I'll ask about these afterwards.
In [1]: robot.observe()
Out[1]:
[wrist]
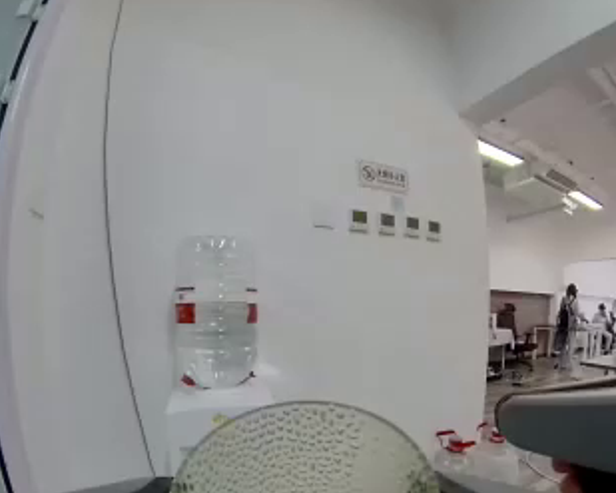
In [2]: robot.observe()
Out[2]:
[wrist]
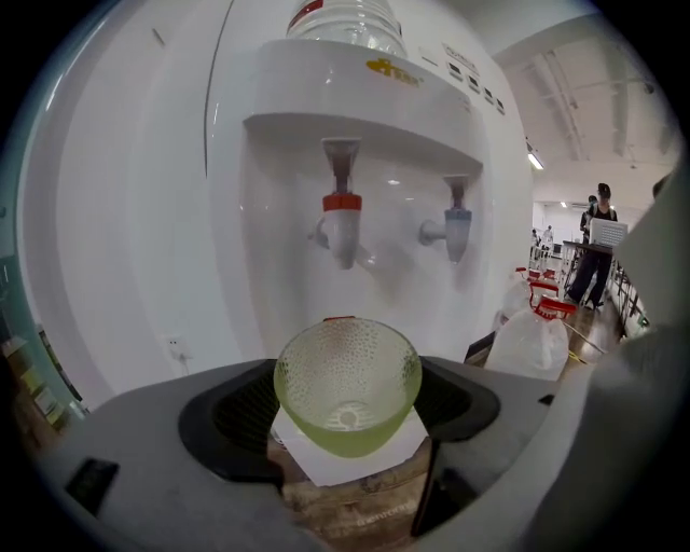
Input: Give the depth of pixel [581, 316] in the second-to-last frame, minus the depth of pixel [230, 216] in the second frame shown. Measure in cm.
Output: 437.9
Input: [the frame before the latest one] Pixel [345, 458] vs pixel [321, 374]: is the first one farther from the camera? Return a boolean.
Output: false
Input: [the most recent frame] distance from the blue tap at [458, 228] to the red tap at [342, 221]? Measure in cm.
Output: 10.7
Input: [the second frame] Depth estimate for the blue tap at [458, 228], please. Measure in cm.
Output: 12.5
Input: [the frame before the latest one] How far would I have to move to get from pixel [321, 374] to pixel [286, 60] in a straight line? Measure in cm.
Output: 137.5
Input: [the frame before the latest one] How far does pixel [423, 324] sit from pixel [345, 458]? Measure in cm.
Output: 137.3
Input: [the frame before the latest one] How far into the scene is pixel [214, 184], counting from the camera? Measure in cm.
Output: 110.8
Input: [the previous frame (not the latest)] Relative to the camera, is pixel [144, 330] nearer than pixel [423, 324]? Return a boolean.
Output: true
